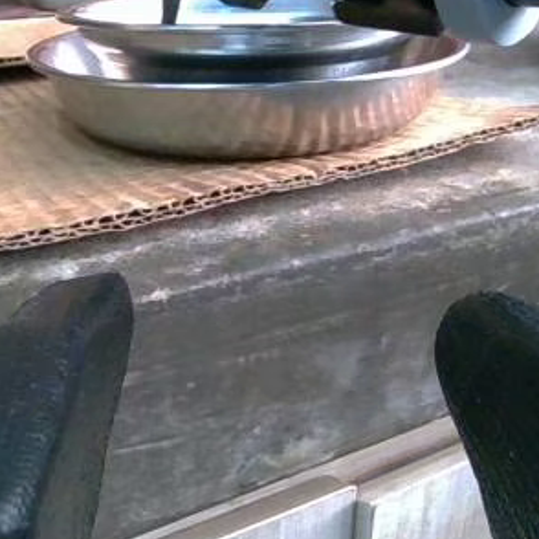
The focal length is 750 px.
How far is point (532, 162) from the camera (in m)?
0.25
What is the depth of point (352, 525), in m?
0.25
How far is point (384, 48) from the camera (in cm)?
23.6
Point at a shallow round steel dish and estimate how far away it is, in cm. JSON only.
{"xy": [140, 105], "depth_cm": 22.9}
